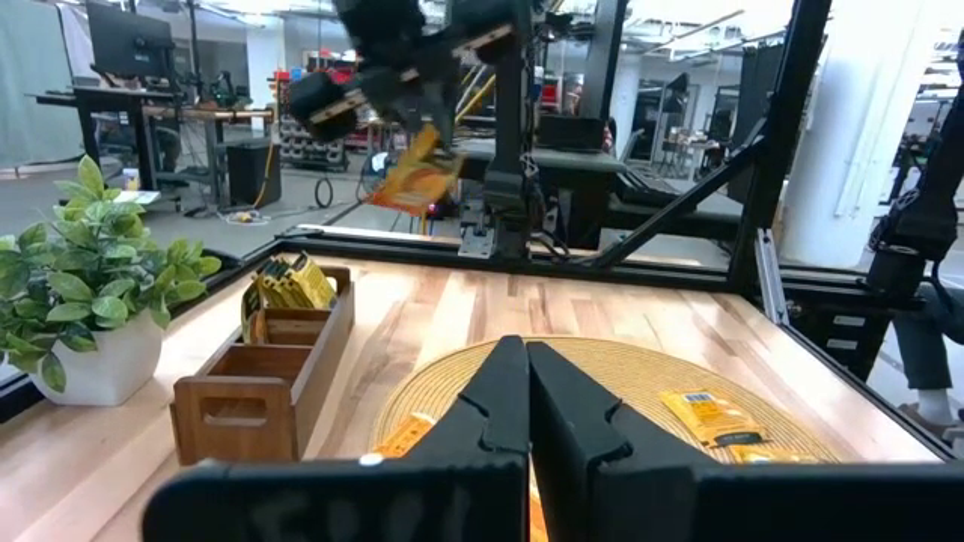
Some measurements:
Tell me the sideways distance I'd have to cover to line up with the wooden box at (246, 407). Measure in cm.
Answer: 17.0 centimetres to the left
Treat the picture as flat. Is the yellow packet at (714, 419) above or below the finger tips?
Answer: below
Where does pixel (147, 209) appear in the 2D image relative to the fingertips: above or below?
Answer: above
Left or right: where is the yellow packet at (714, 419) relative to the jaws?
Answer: right
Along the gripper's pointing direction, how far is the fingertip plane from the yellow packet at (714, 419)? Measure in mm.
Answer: approximately 176 millimetres
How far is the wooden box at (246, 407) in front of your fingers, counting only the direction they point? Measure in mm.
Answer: approximately 175 millimetres
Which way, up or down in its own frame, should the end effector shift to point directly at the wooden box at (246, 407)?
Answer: down
